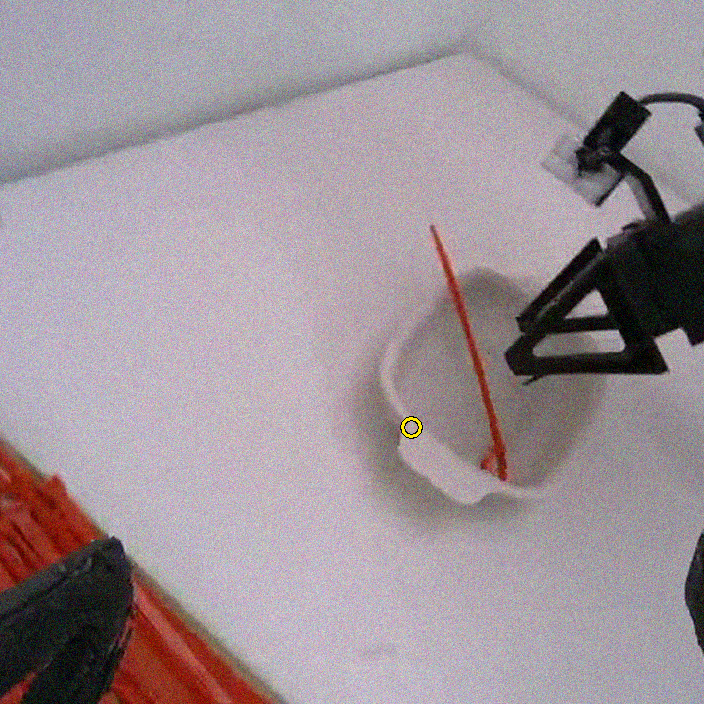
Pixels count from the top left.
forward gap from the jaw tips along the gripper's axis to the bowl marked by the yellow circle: 21.4 cm
